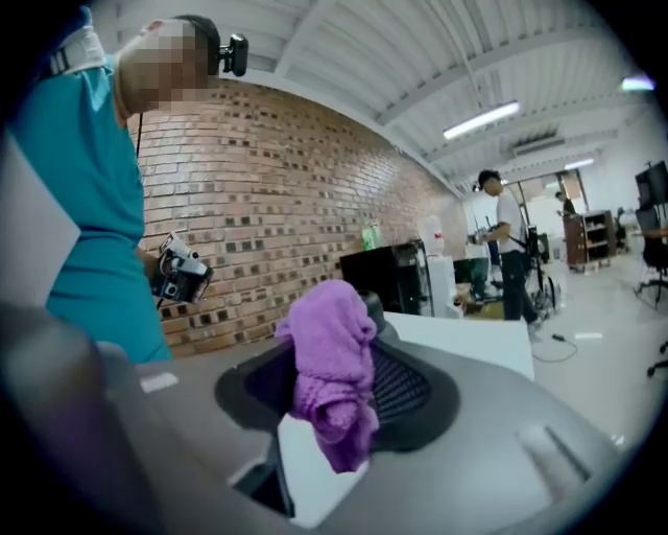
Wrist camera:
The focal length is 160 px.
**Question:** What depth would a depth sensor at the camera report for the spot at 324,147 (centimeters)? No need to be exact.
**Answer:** The camera is separated from the spot at 324,147 by 105 cm.

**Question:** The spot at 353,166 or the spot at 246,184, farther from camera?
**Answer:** Comparing the spot at 246,184 and the spot at 353,166, the more distant object is the spot at 353,166.

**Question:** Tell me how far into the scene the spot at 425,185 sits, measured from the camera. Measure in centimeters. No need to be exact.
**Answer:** The camera is separated from the spot at 425,185 by 227 cm.

